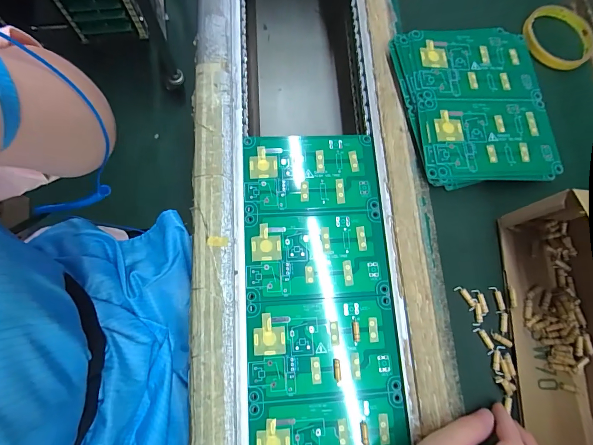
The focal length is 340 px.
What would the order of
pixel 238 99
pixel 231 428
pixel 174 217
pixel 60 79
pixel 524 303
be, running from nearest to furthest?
pixel 60 79 → pixel 231 428 → pixel 524 303 → pixel 238 99 → pixel 174 217

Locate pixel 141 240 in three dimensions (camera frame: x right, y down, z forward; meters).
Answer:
(-0.220, 0.026, 0.481)

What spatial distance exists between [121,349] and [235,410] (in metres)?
0.172

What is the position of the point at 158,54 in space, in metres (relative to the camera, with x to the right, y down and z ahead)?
(-0.420, -0.511, 1.032)

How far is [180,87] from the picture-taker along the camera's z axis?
1115 millimetres

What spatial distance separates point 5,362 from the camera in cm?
20.1

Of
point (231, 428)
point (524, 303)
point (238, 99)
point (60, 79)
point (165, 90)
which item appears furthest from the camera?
point (165, 90)

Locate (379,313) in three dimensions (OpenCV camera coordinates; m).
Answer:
(0.079, 0.086, 0.321)

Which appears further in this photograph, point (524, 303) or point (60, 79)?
point (524, 303)

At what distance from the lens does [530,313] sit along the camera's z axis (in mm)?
312

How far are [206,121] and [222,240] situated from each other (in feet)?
0.419

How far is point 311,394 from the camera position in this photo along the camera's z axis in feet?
0.982

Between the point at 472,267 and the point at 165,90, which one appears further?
the point at 165,90

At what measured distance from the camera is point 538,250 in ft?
1.072

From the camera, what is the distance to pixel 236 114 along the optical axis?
13.93 inches

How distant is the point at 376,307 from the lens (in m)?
0.321

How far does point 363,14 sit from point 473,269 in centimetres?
30.9

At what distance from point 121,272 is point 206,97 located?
9.61 inches

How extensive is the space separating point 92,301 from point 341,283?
0.287m

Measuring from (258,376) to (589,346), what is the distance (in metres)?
0.293

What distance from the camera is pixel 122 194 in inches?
43.90

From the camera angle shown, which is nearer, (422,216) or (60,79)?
(60,79)

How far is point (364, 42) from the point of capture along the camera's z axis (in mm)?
394
